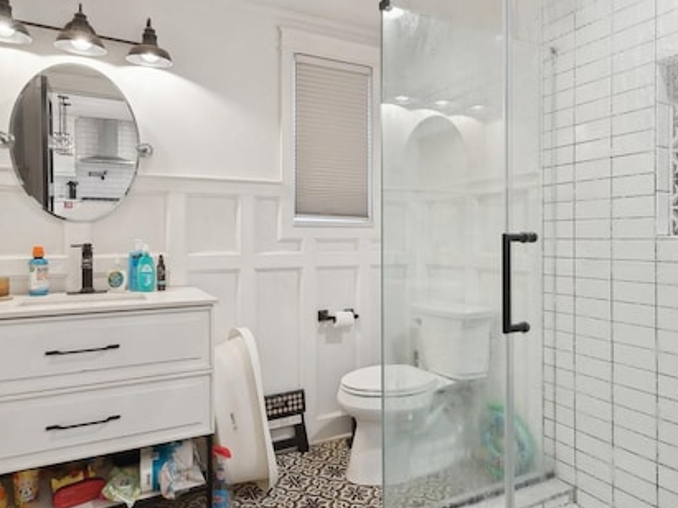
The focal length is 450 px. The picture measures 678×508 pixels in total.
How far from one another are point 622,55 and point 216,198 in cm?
179

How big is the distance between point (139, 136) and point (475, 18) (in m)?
1.57

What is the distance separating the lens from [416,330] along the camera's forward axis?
1.71 metres

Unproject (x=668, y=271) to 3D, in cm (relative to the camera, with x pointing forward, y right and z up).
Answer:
(134, 94, -5)

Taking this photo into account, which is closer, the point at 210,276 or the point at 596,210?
the point at 596,210

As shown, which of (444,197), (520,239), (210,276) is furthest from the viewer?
(210,276)

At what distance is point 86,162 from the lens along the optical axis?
203 cm

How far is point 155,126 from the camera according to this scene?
7.07ft

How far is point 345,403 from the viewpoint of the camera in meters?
2.15

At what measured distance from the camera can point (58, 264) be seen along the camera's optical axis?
6.46 ft

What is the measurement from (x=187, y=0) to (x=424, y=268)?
70.2 inches

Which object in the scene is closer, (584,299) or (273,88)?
(584,299)

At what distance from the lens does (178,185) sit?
2.20m

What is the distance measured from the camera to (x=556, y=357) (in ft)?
5.24

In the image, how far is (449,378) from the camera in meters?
1.65

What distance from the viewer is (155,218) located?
2.18 meters

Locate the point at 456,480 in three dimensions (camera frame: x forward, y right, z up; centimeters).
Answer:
(164, 40, -79)

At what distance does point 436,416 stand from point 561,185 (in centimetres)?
91

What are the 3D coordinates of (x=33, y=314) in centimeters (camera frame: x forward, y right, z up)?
(151, -104, -20)

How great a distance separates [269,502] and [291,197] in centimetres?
148

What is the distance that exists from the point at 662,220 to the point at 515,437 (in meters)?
0.77

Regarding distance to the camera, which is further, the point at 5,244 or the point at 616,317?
the point at 5,244

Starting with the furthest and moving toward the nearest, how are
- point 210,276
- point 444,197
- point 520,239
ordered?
point 210,276 → point 444,197 → point 520,239
